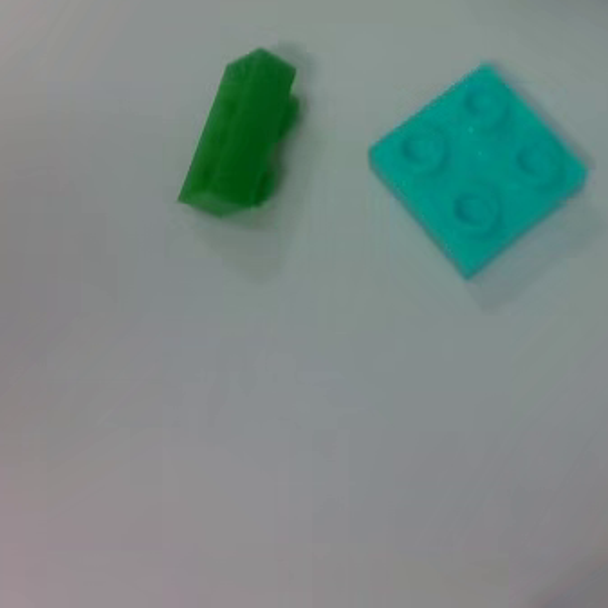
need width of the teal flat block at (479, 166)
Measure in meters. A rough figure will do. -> ~0.03 m
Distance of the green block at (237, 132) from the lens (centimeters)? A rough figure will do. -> ~21 cm
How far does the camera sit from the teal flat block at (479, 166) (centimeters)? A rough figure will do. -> ~22 cm
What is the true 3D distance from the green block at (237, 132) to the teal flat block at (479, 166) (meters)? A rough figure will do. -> ~0.05 m
